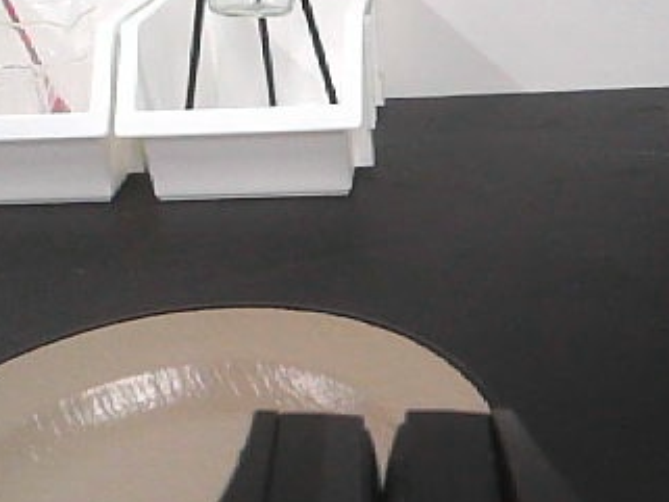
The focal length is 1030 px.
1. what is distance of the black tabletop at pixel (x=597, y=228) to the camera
About 60.4 centimeters from the camera.
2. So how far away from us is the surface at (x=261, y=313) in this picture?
Close to 43.3 centimeters.
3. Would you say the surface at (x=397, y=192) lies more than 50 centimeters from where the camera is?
yes
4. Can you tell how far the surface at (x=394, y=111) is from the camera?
82.0 centimeters, roughly.
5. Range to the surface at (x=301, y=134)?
The depth is 63.9 centimeters.
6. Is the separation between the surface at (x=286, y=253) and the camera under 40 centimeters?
no
